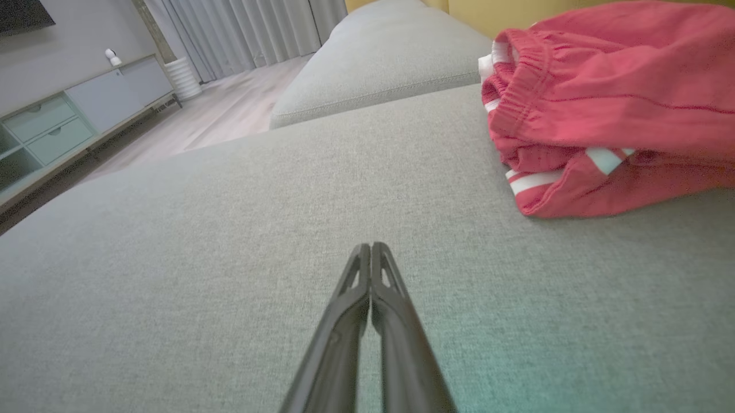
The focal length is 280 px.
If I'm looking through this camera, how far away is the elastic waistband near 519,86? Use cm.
Approx. 15.7 cm

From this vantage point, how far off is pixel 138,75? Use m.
Approx. 2.272 m

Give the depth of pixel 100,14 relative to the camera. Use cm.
Approx. 230.3 cm

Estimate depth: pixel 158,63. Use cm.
Approx. 249.9 cm

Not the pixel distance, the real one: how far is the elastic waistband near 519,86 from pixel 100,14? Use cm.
Approx. 371.1 cm

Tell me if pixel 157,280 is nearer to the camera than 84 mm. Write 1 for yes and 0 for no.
0

